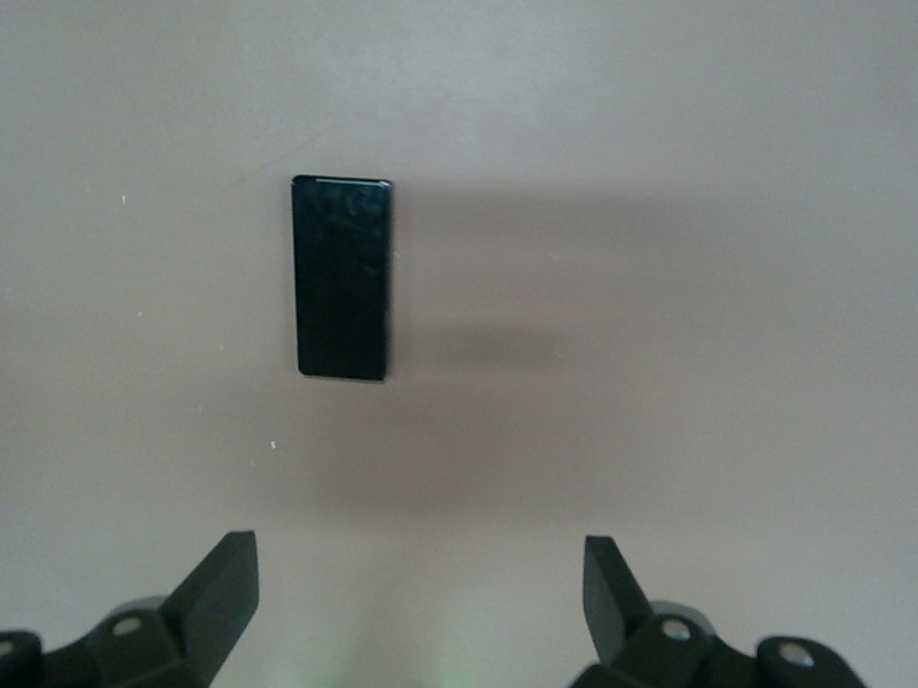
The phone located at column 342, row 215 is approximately 7.2 cm in width.
